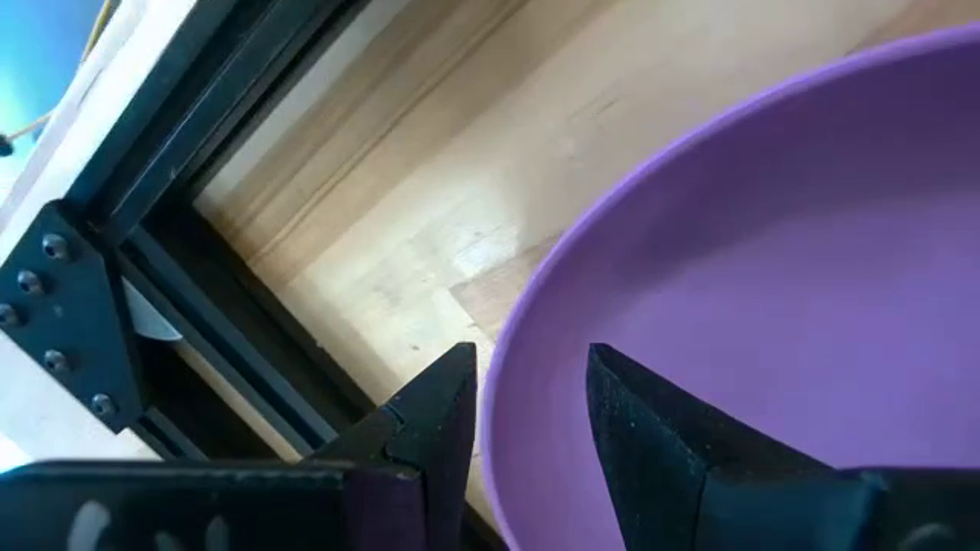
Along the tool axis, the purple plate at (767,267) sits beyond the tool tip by 1.5 cm.
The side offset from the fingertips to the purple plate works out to 5.5 cm to the right.
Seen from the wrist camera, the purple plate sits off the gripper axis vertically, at 1.8 cm up.
